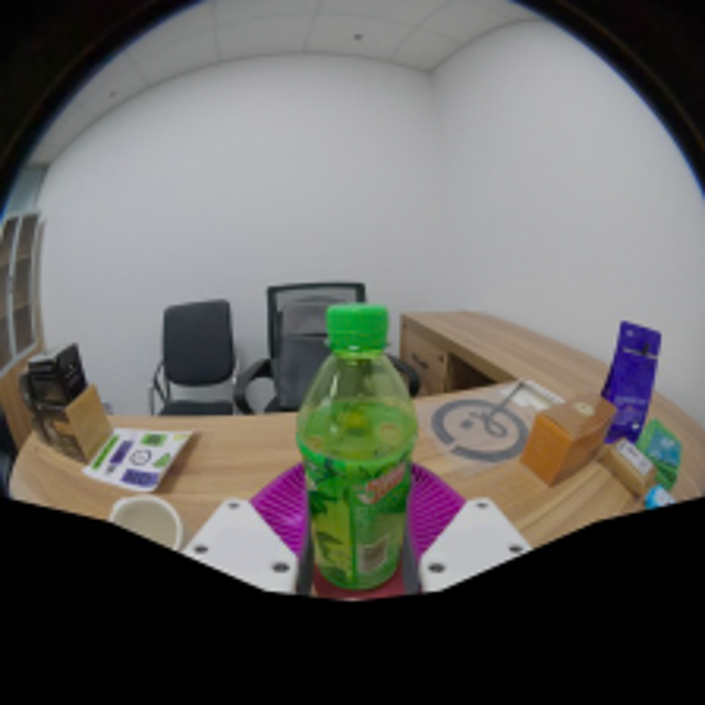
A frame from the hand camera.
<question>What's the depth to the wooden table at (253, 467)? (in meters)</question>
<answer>0.299</answer>
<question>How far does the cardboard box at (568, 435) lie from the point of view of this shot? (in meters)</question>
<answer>0.214</answer>
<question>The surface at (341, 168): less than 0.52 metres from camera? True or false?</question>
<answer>False.</answer>
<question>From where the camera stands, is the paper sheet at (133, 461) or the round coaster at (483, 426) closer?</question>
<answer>paper sheet</answer>
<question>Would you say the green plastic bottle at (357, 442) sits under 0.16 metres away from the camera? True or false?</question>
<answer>True.</answer>
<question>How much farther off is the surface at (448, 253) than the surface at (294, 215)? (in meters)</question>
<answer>0.244</answer>
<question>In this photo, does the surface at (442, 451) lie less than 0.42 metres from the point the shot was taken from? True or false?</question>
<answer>True.</answer>
